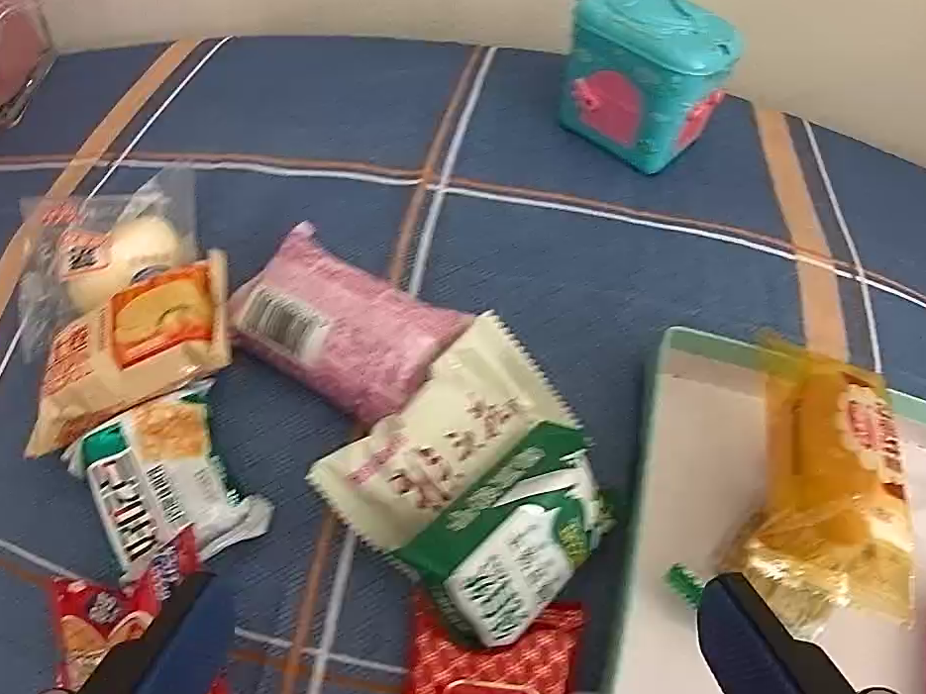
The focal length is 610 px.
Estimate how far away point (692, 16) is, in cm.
25.7
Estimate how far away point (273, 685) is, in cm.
19.2
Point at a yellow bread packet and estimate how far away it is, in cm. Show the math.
Location: (483, 394)
Opposite edges: (341, 517), (535, 366)
Size in the image = sqrt((535 - 341)^2 + (517 - 366)^2) = 246 px
Real size: about 8.9 cm
Depth = focal length * real size / size in the image = 610 * 8.9 / 246 = 22.1 cm
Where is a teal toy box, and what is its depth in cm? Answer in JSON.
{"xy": [654, 58], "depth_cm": 24.9}
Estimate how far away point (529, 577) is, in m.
0.19
